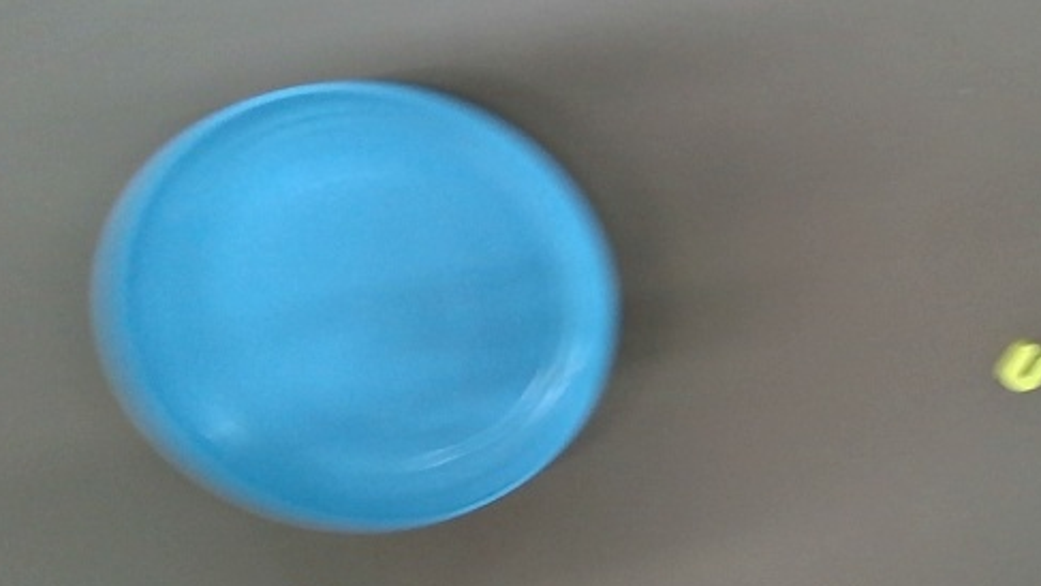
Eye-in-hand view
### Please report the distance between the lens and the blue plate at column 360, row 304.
approximately 0.352 meters

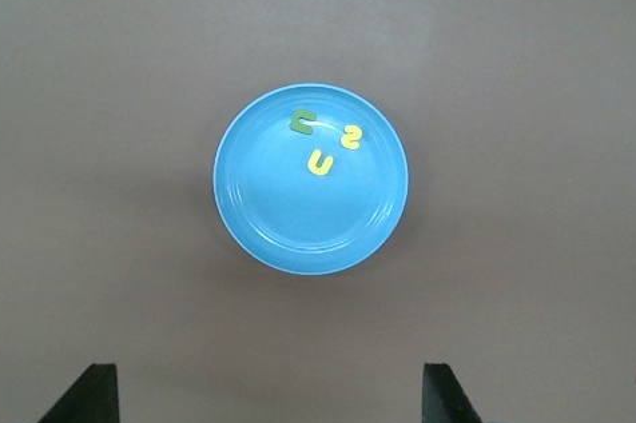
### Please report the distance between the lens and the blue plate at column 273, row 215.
approximately 0.551 meters

